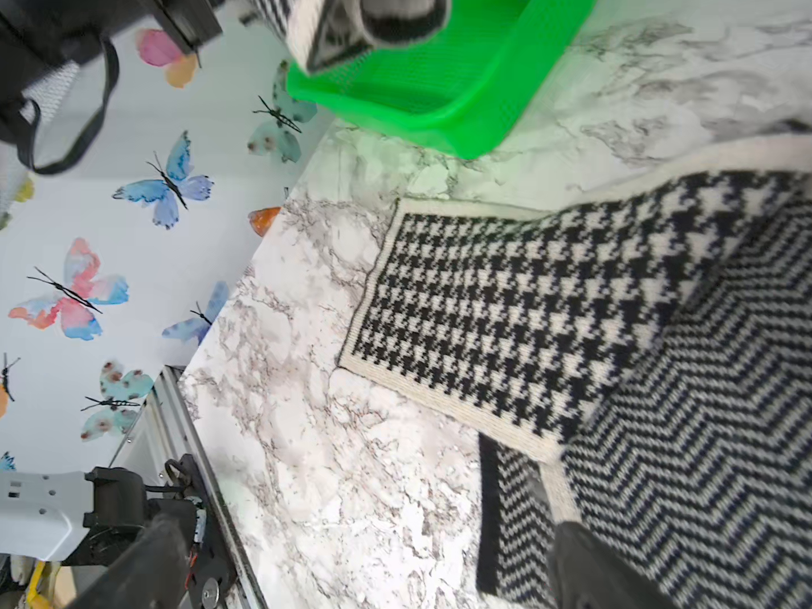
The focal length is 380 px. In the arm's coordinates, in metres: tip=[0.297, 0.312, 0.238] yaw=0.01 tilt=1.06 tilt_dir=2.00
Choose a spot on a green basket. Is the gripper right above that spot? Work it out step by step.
Green basket: pixel (458, 117)
Spot straight below the gripper: (554, 542)
Gap right in the image ≈ 0.004 m
Gap up in the image ≈ 0.304 m
Image right, in the arm's axes = (cos(yaw), sin(yaw)) = (cos(0.01), sin(0.01)) = (1.000, 0.010)
Image up, in the arm's axes = (-sin(yaw), cos(yaw)) = (-0.010, 1.000)
Move = gap right × image right + gap up × image up = 0.004 × (1.000, 0.010) + 0.304 × (-0.010, 1.000) = (0.001, 0.304) m
Goal = tip + move = (0.297, 0.312) + (0.001, 0.304) = (0.298, 0.616) m
Length of the move = √(0.001² + 0.304²) = 0.304 m
Lined up (within 0.02 m)? 0.304 ≥ 0.02, so no
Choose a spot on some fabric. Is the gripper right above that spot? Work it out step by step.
Fabric: pixel (731, 466)
Spot straight below the gripper: (554, 542)
Gap right in the image ≈ 0.100 m
Gap up in the image ≈ 0.036 m
Image right, in the arm's axes = (cos(yaw), sin(yaw)) = (cos(0.01), sin(0.01)) = (1.000, 0.010)
Image up, in the arm's axes = (-sin(yaw), cos(yaw)) = (-0.010, 1.000)
Move = gap right × image right + gap up × image up = 0.100 × (1.000, 0.010) + 0.036 × (-0.010, 1.000) = (0.100, 0.037) m
Goal = tip + move = (0.297, 0.312) + (0.100, 0.037) = (0.397, 0.349) m
Length of the move = √(0.100² + 0.037²) = 0.107 m
Lined up (within 0.02 m)? 0.107 ≥ 0.02, so no
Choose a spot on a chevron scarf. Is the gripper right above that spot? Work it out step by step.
Chevron scarf: pixel (705, 433)
Spot straight below the gripper: (554, 542)
Gap right in the image ≈ 0.095 m
Gap up in the image ≈ 0.054 m
Image right, in the arm's axes = (cos(yaw), sin(yaw)) = (cos(0.01), sin(0.01)) = (1.000, 0.010)
Image up, in the arm's axes = (-sin(yaw), cos(yaw)) = (-0.010, 1.000)
Move = gap right × image right + gap up × image up = 0.095 × (1.000, 0.010) + 0.054 × (-0.010, 1.000) = (0.094, 0.055) m
Goal = tip + move = (0.297, 0.312) + (0.094, 0.055) = (0.391, 0.367) m
Length of the move = √(0.094² + 0.055²) = 0.109 m
Lined up (within 0.02 m)? 0.109 ≥ 0.02, so no
